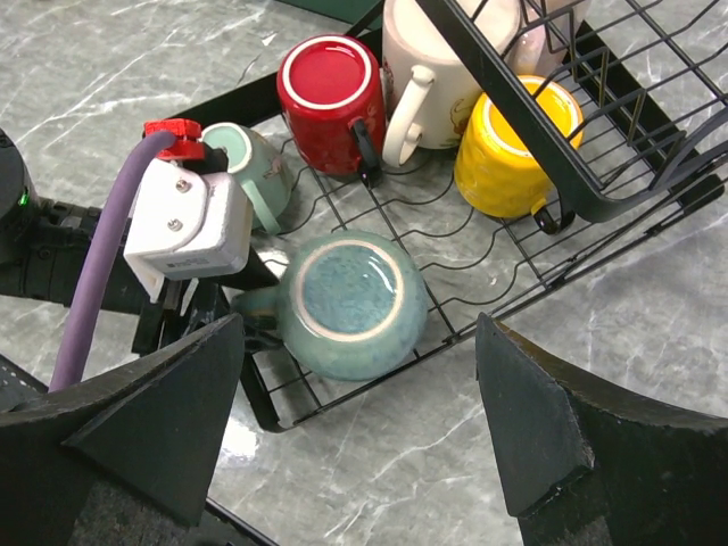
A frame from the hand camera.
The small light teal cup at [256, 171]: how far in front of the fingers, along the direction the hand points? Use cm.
approximately 21.8 centimeters
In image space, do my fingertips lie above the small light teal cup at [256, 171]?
no
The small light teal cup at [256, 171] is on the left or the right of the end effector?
left
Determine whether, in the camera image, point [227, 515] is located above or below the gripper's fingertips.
below
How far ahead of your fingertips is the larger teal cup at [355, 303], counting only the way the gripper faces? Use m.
approximately 0.091 meters
